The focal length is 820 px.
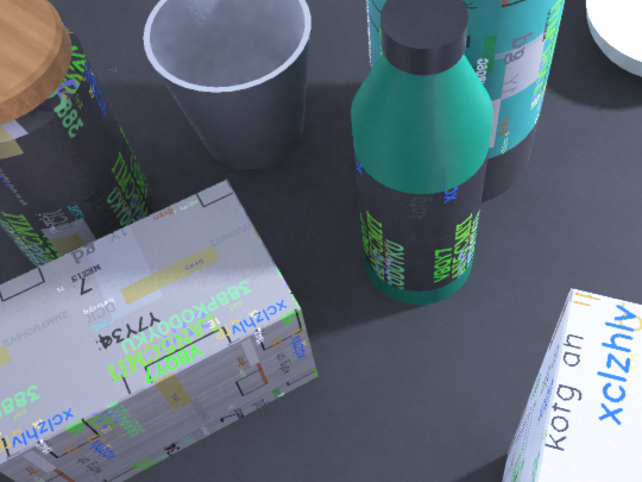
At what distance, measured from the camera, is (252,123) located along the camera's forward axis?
412 millimetres

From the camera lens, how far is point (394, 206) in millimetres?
333

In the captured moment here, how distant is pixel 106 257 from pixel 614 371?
0.710 feet

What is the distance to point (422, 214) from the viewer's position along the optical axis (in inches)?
13.12

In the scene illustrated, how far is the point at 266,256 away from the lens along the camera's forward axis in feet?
1.116

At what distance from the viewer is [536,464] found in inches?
8.07

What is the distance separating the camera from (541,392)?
246 mm

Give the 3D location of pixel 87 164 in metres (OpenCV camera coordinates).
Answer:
(-0.104, -0.034, 0.368)

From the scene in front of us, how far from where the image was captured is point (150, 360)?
32.2 cm

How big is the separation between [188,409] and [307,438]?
60 mm

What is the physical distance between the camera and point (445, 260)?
1.216 ft

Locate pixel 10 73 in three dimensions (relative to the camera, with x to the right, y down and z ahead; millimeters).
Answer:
(-121, -65, 323)

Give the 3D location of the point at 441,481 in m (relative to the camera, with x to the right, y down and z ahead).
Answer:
(0.054, 0.107, 0.362)

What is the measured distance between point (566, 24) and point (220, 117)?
0.230 metres

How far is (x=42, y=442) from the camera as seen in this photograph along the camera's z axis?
310mm
